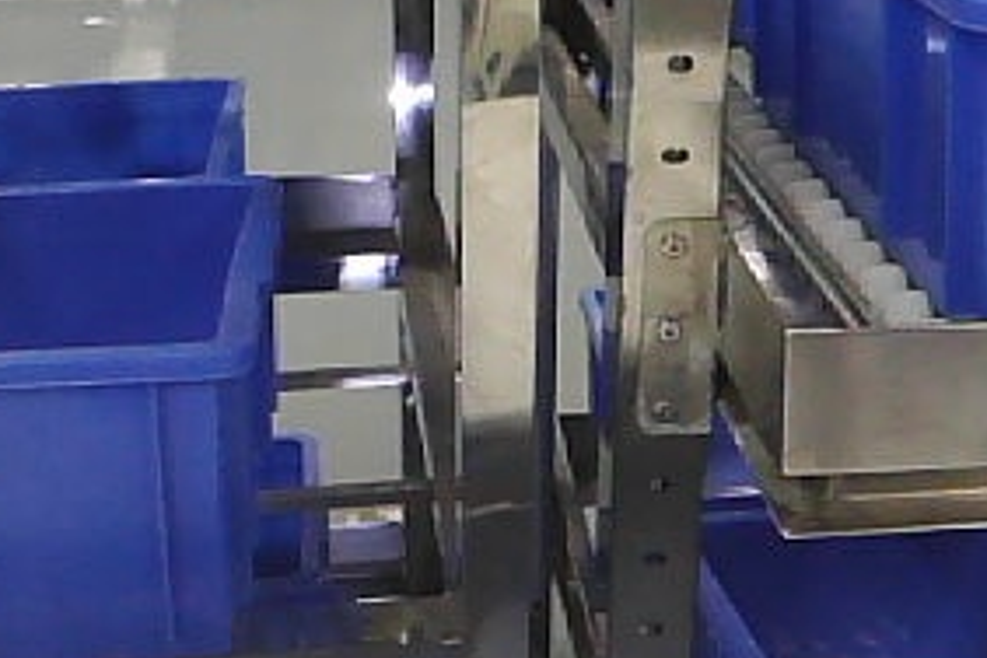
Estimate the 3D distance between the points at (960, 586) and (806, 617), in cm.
13.3
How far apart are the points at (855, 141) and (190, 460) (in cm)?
39.7
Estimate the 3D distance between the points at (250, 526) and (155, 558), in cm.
5.2
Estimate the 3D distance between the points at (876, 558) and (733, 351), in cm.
55.3
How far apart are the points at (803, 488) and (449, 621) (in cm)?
23.4
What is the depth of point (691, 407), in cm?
90.8
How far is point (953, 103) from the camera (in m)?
0.763
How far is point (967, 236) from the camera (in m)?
0.774
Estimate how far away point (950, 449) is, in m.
0.772
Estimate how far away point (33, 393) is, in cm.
83.6
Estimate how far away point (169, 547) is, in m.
0.875
